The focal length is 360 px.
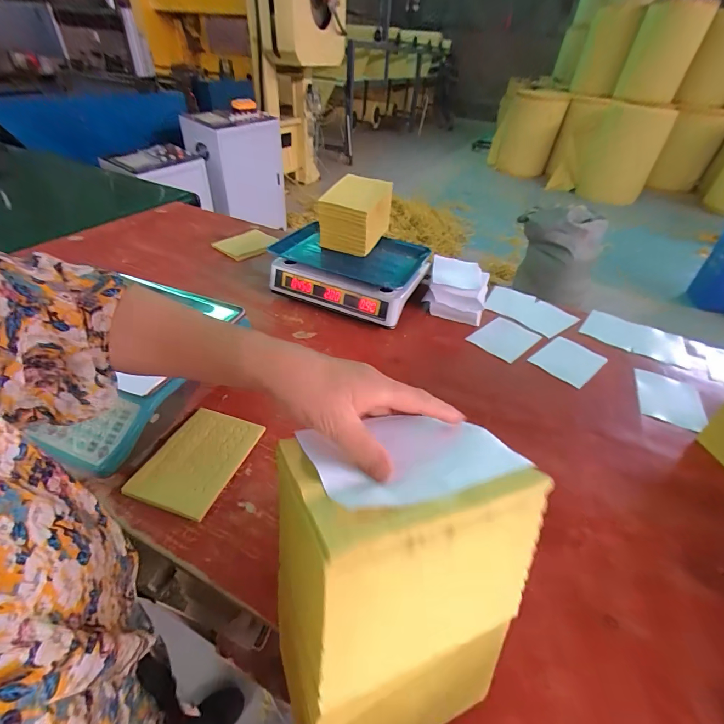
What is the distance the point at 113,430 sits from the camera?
1.554 feet

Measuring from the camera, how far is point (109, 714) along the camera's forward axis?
22.3 centimetres

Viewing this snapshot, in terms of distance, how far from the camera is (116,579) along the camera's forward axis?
10.79 inches

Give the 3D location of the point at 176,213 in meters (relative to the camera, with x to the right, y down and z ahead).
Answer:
(-0.612, -0.491, 1.203)

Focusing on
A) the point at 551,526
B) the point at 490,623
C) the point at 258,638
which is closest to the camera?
the point at 490,623

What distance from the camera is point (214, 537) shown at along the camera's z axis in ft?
1.438

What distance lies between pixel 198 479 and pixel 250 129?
2.348m

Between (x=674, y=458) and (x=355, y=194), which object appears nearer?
(x=674, y=458)

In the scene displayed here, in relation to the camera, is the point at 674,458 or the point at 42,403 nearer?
the point at 42,403

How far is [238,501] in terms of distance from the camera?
474mm

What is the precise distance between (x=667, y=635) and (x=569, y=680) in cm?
13.1

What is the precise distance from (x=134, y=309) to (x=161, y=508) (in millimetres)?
283

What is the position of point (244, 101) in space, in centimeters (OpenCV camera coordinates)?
(-71.7, -158.6, 221.7)

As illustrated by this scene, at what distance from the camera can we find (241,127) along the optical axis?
2152 millimetres

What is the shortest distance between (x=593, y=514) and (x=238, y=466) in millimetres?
483

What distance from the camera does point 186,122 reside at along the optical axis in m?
2.109

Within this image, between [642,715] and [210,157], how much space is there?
2585 mm

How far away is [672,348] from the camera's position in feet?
2.689

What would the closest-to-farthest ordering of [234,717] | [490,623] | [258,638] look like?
1. [490,623]
2. [258,638]
3. [234,717]

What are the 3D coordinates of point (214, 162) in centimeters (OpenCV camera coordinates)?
(-86.3, -116.9, 213.2)

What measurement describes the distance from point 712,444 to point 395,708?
2.102ft

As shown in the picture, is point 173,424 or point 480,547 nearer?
point 480,547

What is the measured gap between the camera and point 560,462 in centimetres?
53.8
